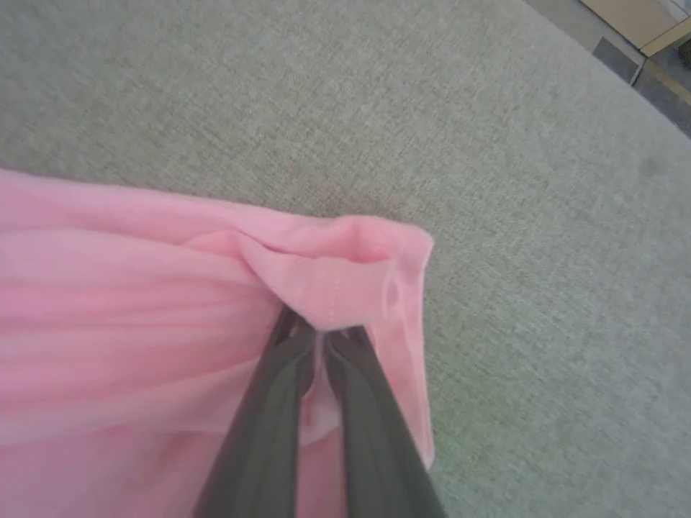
which is nearer, point (518, 358) or point (138, 280)
Answer in a sentence. Checking point (518, 358) against point (138, 280), the one with less depth is point (138, 280).
Can you tell how far point (146, 224) is from the camera? Answer in a sentence. In camera coordinates, point (146, 224) has a depth of 9 centimeters.
Camera-to-point (602, 277) range? Answer in a sentence. The distance from the camera to point (602, 277) is 12 centimeters.
Find out if point (529, 84) is farther than 30 centimeters from the camera
Yes or no? no
From this vantage point, how far off is point (464, 416)? Answer in a sentence. Point (464, 416) is at a depth of 11 centimeters.
need distance point (610, 391) to point (146, 224)
Answer in a sentence. The Euclidean distance from point (610, 391) to point (146, 224) measures 15 centimeters.
Distance of point (464, 416) relative to point (138, 280)? Answer in a sentence. The straight-line distance between point (138, 280) and point (464, 416) is 10 centimeters.
